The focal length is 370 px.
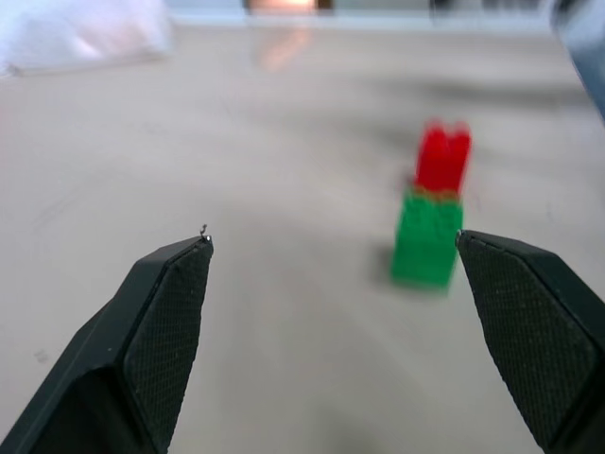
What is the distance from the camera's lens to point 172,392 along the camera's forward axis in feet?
0.238

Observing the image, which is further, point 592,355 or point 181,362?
point 181,362

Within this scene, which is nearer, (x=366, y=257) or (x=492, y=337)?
(x=492, y=337)

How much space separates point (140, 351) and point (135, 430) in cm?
1.5

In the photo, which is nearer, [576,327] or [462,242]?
[576,327]

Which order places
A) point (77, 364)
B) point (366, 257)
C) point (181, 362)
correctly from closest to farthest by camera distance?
point (77, 364) → point (181, 362) → point (366, 257)

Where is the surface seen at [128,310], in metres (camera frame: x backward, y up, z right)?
(-0.064, -0.014, -0.030)

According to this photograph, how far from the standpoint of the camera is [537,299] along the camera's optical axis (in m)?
0.068

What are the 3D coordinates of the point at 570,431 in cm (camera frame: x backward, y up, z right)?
(-6.1, -3.4, 4.5)

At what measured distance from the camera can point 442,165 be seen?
246 millimetres

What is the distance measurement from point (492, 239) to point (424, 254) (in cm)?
10.8

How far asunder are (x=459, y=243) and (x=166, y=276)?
0.078 metres

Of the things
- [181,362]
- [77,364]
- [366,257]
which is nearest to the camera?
[77,364]

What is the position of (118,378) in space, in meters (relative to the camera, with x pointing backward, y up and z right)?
(-0.057, -0.023, -0.028)

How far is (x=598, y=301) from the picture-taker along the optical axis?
6.4cm

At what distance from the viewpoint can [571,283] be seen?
0.221 feet

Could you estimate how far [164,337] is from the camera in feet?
0.227

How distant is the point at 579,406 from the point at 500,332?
0.022 meters

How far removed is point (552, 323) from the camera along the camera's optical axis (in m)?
0.065

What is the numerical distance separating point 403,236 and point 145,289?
0.150m

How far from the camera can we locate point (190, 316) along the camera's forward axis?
8.4cm

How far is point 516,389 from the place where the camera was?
0.075m

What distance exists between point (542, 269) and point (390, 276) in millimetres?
149
